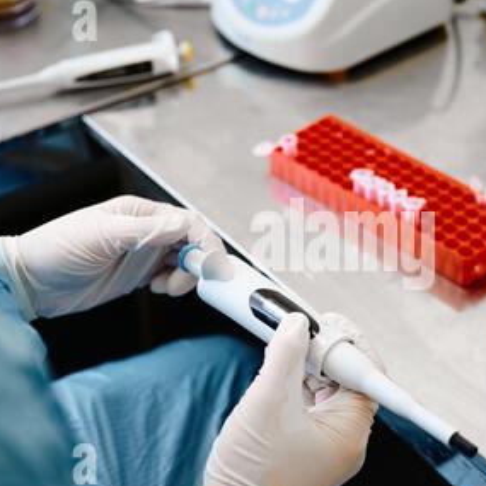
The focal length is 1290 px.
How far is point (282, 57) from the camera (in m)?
1.195
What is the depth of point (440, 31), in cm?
129.5
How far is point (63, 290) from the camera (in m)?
0.980
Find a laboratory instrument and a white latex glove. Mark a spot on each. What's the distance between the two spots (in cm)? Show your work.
Laboratory instrument: at (326, 341), depth ~ 86.6 cm
White latex glove: at (104, 254), depth ~ 95.4 cm
Difference across the image ~ 17.6 cm
Depth difference = 95.4 - 86.6 = 8.8 cm
Distance = sqrt(difference across the image**2 + depth difference**2) = sqrt(17.6**2 + 8.8**2) = 19.7 cm
